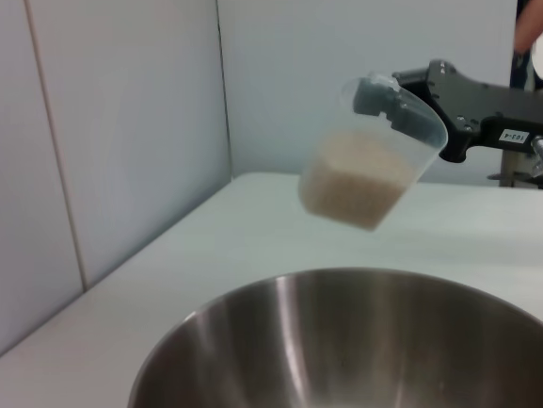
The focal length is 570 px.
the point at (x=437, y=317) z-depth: 0.35 m.
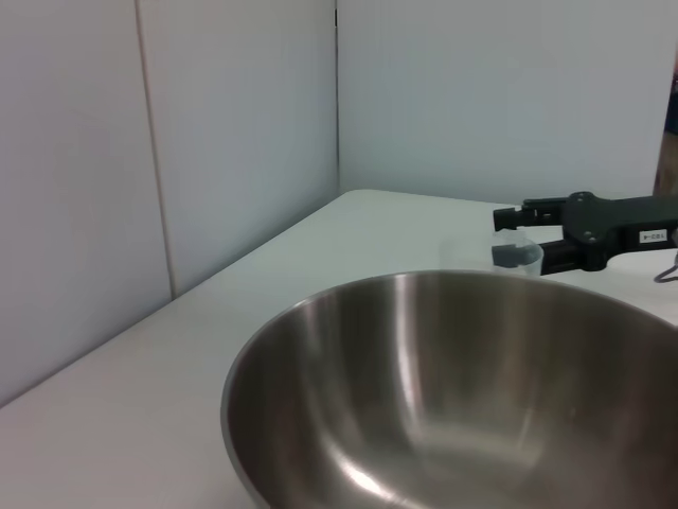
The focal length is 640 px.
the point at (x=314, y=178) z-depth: 0.82 m.
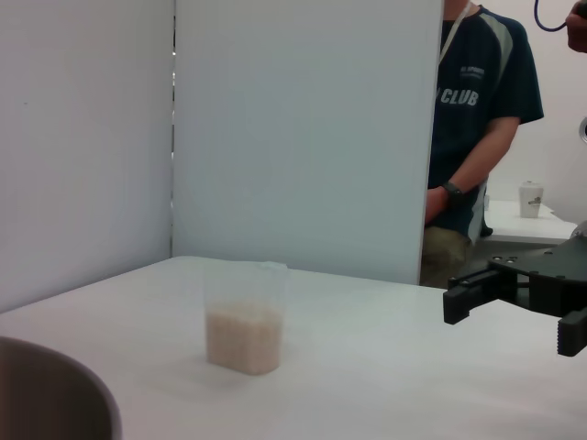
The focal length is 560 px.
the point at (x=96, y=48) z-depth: 0.67 m.
